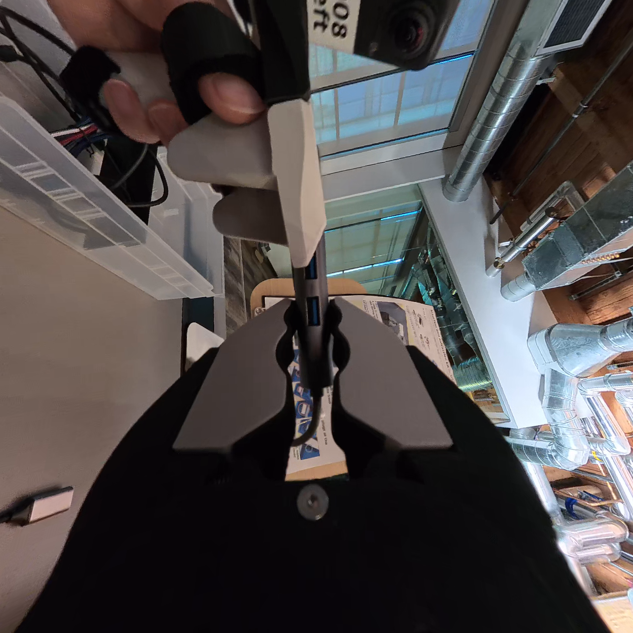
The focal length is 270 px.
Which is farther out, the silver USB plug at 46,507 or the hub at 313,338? the silver USB plug
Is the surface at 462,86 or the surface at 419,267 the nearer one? the surface at 462,86
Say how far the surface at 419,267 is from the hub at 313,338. 5.02 m
